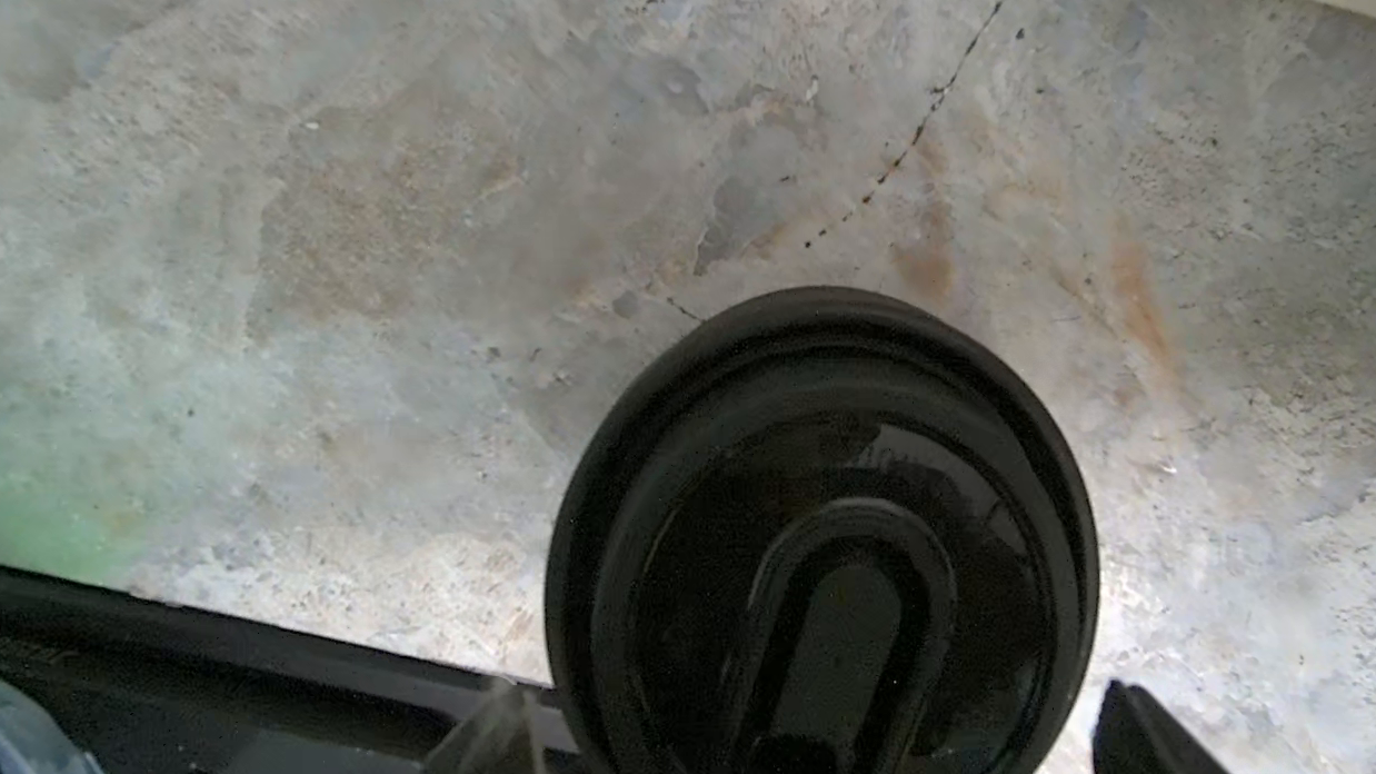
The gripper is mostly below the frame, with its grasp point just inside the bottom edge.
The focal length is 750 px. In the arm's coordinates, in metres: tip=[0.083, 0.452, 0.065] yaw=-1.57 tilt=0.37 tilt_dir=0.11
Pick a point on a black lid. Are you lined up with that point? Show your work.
Black lid: at (824, 554)
Spot straight below the gripper: (810, 672)
Offset right in the picture ≈ 0.002 m
Offset up in the picture ≈ 0.016 m
Picture right, in the arm's axes = (cos(yaw), sin(yaw)) = (cos(-1.57), sin(-1.57)) = (0.001, -1.000)
Picture up, in the arm's axes = (-sin(yaw), cos(yaw)) = (1.000, 0.001)
Move = offset right × picture right + offset up × picture up = 0.002 × (0.001, -1.000) + 0.016 × (1.000, 0.001) = (0.016, -0.002) m
New position = tip + move = (0.083, 0.452) + (0.016, -0.002) = (0.099, 0.450) m
Distance to move = √(0.016² + (-0.002)²) = 0.016 m
Lined up (within 0.02 m)? 0.016 < 0.02, so yes
